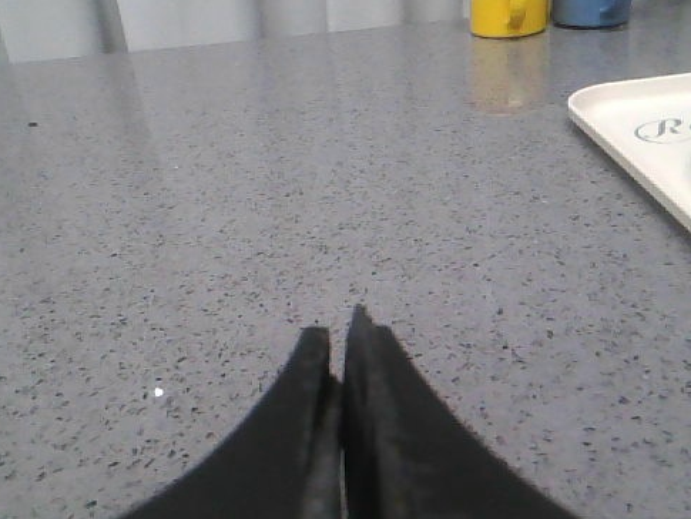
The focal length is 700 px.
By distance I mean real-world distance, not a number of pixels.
Please compute the straight-line distance between pixel (412, 388) and pixel (338, 401).
Answer: 0.018 m
What's the depth to pixel (468, 341)?
Answer: 0.238 m
What's the camera's distance to pixel (338, 401)?
Answer: 0.110 m
Camera distance of pixel (569, 111)?
Answer: 0.400 m
Where along the depth axis is pixel (436, 273), counting from the camera?
Answer: 0.278 m
is the camera less than 0.07 m away from pixel (412, 388)
True or false?
Answer: False
Is the distance from the camera to pixel (358, 33) greater than the distance to pixel (123, 417)? True or false?
Answer: True
dist pixel (436, 273) to pixel (468, 341)?
Answer: 0.045 m
